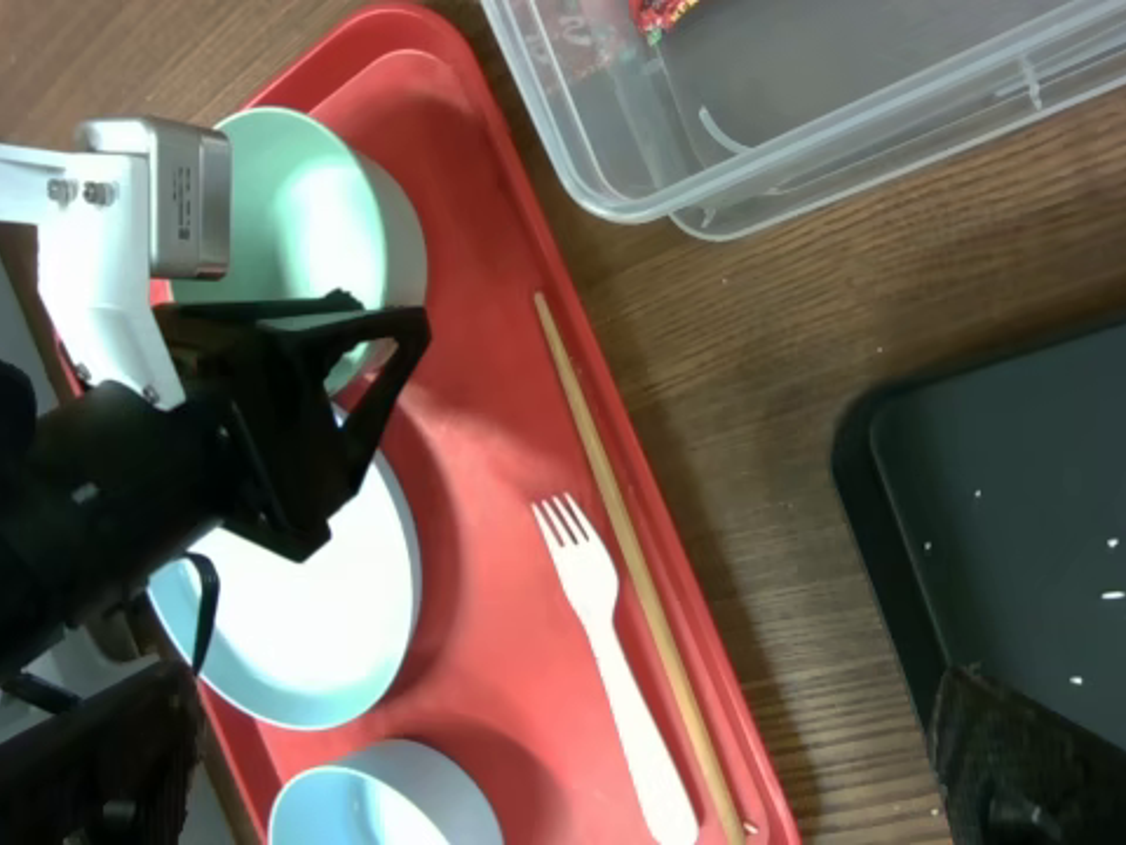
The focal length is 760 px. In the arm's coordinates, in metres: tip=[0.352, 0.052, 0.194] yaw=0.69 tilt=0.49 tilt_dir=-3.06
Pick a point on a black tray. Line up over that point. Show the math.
Black tray: at (1033, 454)
Going straight down, the gripper lands at: (791, 435)
Offset right in the image ~ 0.077 m
Offset up in the image ~ 0.001 m
Image right, in the arm's axes = (cos(yaw), sin(yaw)) = (cos(0.69), sin(0.69)) = (0.771, 0.637)
Image up, in the arm's axes = (-sin(yaw), cos(yaw)) = (-0.637, 0.771)
Move = offset right * image right + offset up * image up = 0.077 * (0.771, 0.637) + 0.001 * (-0.637, 0.771) = (0.059, 0.050) m
New position = tip + move = (0.352, 0.052) + (0.059, 0.050) = (0.411, 0.102) m
Length of the move = sqrt(0.059**2 + 0.050**2) = 0.077 m
Lined up before moving (within 0.02 m)? 0.077 >= 0.02, so no
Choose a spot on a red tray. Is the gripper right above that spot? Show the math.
Red tray: at (496, 693)
Going straight down, the gripper lands at: (791, 435)
Offset right in the image ~ -0.125 m
Offset up in the image ~ -0.131 m
Image right, in the arm's axes = (cos(yaw), sin(yaw)) = (cos(0.69), sin(0.69)) = (0.771, 0.637)
Image up, in the arm's axes = (-sin(yaw), cos(yaw)) = (-0.637, 0.771)
Move = offset right * image right + offset up * image up = -0.125 * (0.771, 0.637) + (-0.131) * (-0.637, 0.771) = (-0.013, -0.181) m
New position = tip + move = (0.352, 0.052) + (-0.013, -0.181) = (0.339, -0.129) m
Length of the move = sqrt((-0.013)**2 + (-0.181)**2) = 0.181 m
Lined up (within 0.02 m)? 0.181 >= 0.02, so no
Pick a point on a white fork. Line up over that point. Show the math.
White fork: at (580, 555)
Going straight down, the gripper lands at: (791, 435)
Offset right in the image ~ -0.081 m
Offset up in the image ~ -0.055 m
Image right, in the arm's axes = (cos(yaw), sin(yaw)) = (cos(0.69), sin(0.69)) = (0.771, 0.637)
Image up, in the arm's axes = (-sin(yaw), cos(yaw)) = (-0.637, 0.771)
Move = offset right * image right + offset up * image up = -0.081 * (0.771, 0.637) + (-0.055) * (-0.637, 0.771) = (-0.027, -0.094) m
New position = tip + move = (0.352, 0.052) + (-0.027, -0.094) = (0.325, -0.042) m
Length of the move = sqrt((-0.027)**2 + (-0.094)**2) = 0.098 m
Lined up before moving (within 0.02 m)? 0.098 >= 0.02, so no
